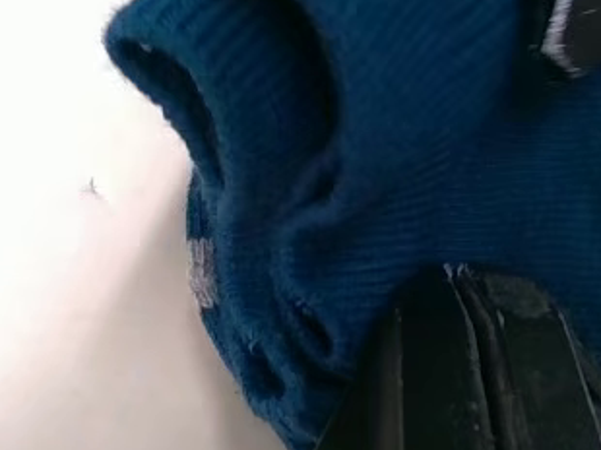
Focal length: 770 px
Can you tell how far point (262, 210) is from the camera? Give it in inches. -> 3.0
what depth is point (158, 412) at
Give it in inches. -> 3.8
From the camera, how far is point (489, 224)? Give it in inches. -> 3.7
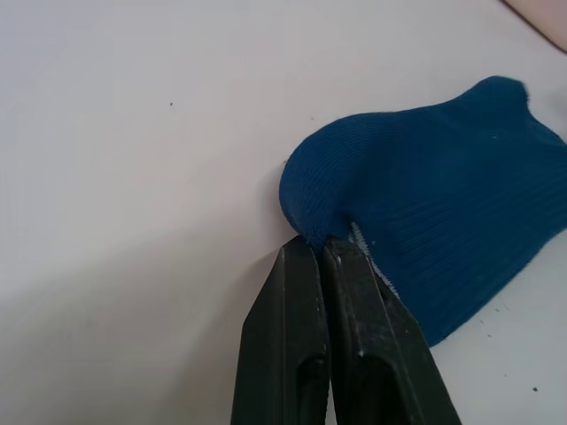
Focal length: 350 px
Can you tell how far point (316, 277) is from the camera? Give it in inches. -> 2.9
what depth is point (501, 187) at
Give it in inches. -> 5.6
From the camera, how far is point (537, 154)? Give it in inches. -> 6.5
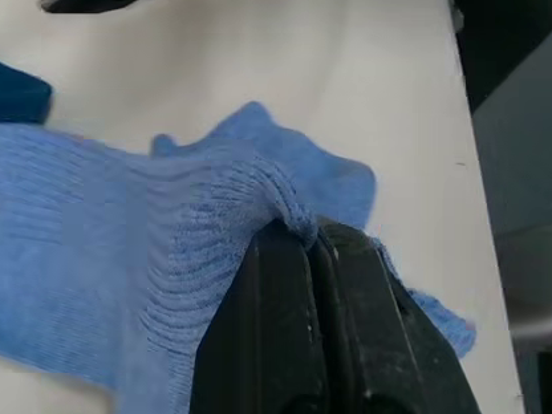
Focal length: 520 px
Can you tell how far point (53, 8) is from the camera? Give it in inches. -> 6.9
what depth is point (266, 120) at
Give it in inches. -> 9.8
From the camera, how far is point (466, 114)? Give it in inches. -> 11.1
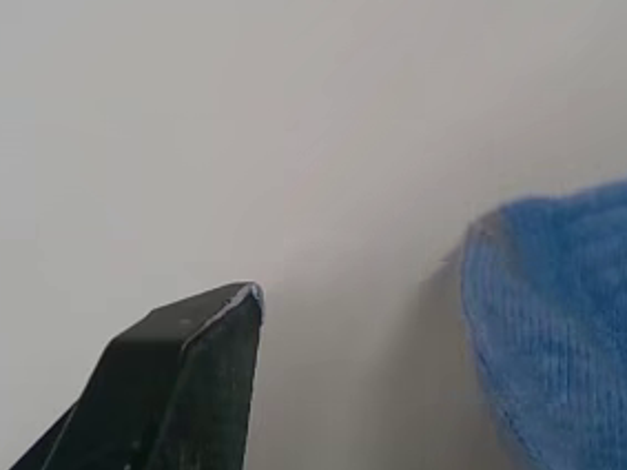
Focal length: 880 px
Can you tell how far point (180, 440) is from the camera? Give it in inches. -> 2.7
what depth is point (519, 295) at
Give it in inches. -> 3.5
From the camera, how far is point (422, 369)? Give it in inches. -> 4.3
